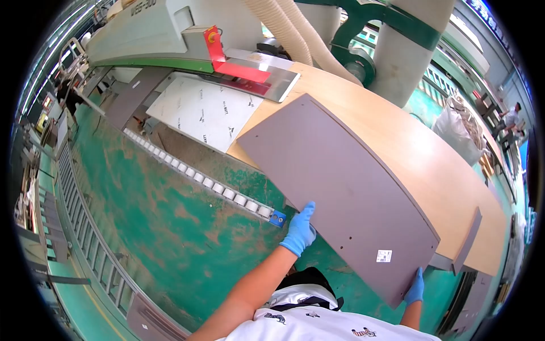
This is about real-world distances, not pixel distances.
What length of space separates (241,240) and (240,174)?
56.9cm

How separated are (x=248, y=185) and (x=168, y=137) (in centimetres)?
117.7

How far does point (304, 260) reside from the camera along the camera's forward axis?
50.07 inches

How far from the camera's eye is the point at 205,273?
1239 millimetres

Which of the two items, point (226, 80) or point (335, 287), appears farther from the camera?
point (335, 287)

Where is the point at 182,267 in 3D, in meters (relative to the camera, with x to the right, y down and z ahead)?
(-0.841, 0.899, 1.213)

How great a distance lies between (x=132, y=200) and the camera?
1.55 metres

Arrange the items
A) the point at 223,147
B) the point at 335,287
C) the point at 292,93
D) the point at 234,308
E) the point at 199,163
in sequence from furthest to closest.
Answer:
1. the point at 199,163
2. the point at 335,287
3. the point at 292,93
4. the point at 223,147
5. the point at 234,308

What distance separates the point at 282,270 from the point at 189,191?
1.37 metres

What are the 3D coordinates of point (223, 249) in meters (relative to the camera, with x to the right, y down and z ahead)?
(-0.439, 0.684, 1.313)

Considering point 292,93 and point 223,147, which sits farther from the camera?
point 292,93

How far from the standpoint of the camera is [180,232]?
1.34 m

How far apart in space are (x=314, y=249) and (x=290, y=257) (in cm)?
103.8

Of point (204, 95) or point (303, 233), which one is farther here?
point (204, 95)

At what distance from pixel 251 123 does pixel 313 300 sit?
0.62 meters

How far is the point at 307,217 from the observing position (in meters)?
0.45

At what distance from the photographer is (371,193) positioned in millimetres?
481

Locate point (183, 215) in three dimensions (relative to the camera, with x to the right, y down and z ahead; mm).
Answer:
(-854, 441, 1415)

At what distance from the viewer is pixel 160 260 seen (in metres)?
1.23

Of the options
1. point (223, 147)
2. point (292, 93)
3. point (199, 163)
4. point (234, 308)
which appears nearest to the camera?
point (234, 308)

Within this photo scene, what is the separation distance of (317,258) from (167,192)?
1526 mm

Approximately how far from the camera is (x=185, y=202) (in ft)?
4.78

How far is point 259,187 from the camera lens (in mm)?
1474
